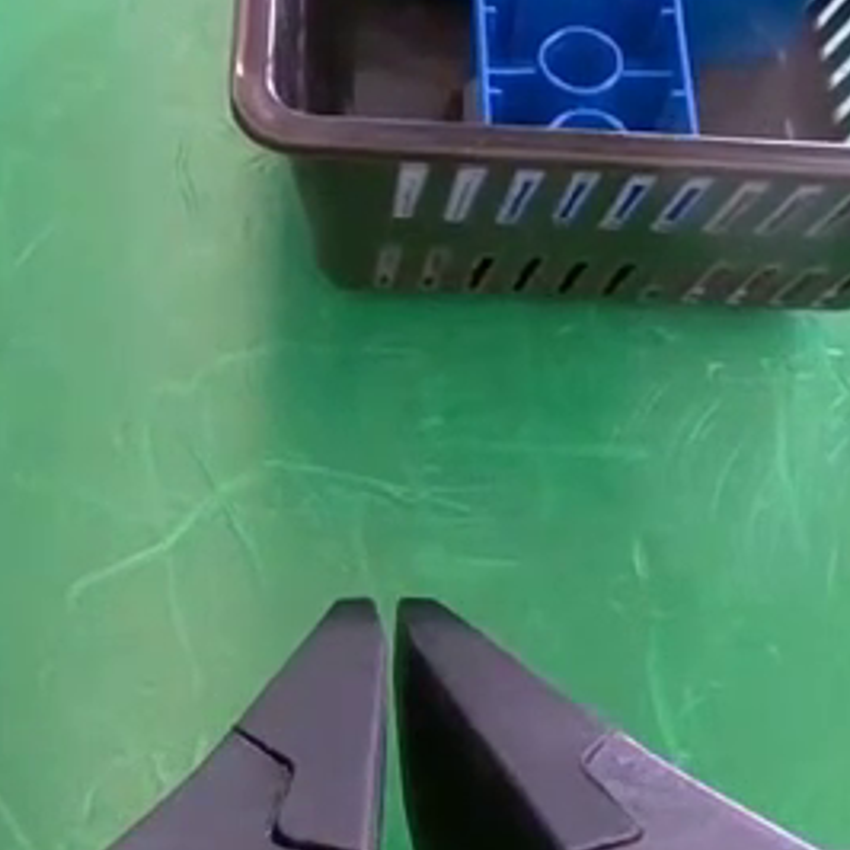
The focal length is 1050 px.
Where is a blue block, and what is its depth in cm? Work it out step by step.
Pixel: (576, 33)
Opposite edges: (477, 52), (685, 52)
Span in the image = 685 - 477 = 208 px
Actual span ~ 3.1 cm
Depth = focal length * actual span / span in the image = 1050 * 3.1 / 208 = 15.6 cm
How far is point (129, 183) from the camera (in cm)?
17.5
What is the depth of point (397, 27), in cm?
18.7
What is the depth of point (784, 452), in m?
0.162
